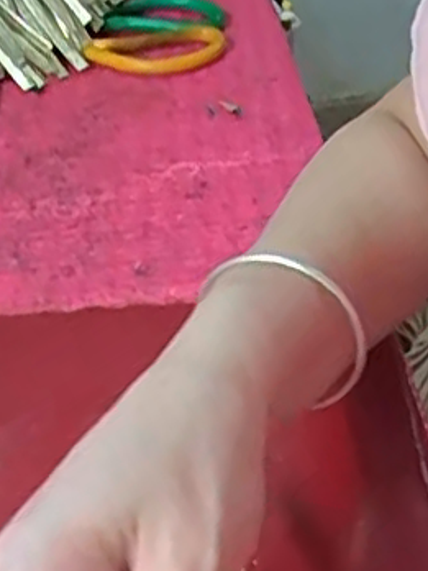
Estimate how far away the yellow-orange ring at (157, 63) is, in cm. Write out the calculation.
Edges: (85, 57), (226, 41)
True size ≈ 9.7 cm
Apparent size = √((226 - 85)² + (57 - 41)²) = 142 px
Focal length ≈ 930 px
Distance from the camera = focal length · true size / apparent size = 930 · 9.7 / 142 = 63.5 cm
